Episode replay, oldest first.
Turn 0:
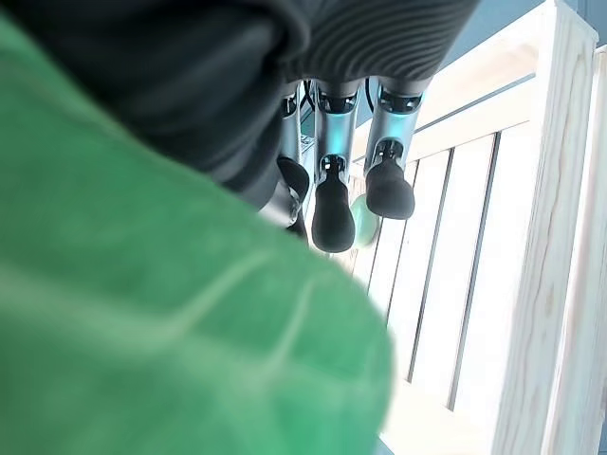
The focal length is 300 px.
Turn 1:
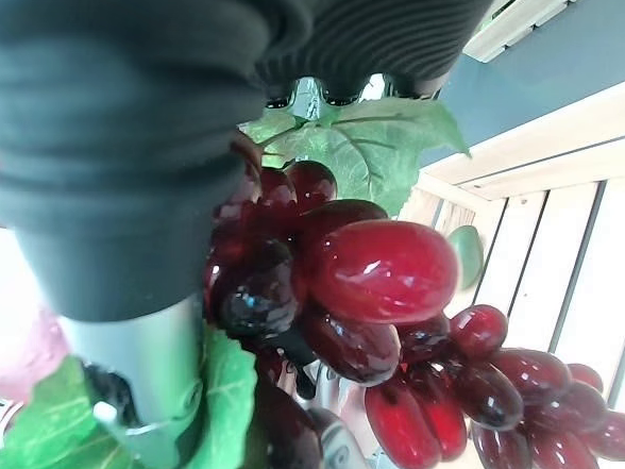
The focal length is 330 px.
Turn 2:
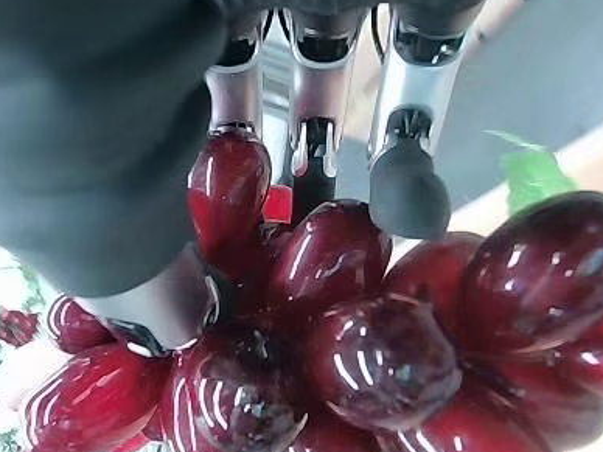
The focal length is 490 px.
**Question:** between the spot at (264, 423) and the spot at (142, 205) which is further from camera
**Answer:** The spot at (264, 423) is the farther one.

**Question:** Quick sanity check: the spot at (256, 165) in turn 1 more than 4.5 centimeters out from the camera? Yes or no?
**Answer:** yes

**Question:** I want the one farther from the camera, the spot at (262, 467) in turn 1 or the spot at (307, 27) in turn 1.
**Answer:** The spot at (262, 467) in turn 1 is more distant.

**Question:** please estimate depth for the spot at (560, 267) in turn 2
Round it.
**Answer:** Depth: 10 centimeters.

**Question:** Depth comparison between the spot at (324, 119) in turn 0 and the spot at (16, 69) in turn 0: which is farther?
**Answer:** It's the spot at (324, 119) in turn 0.

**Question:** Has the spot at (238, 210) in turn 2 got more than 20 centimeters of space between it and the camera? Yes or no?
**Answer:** no

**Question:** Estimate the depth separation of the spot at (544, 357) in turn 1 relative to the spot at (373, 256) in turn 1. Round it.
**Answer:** By about 4 centimeters.

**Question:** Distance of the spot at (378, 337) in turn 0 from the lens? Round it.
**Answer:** 9 centimeters.

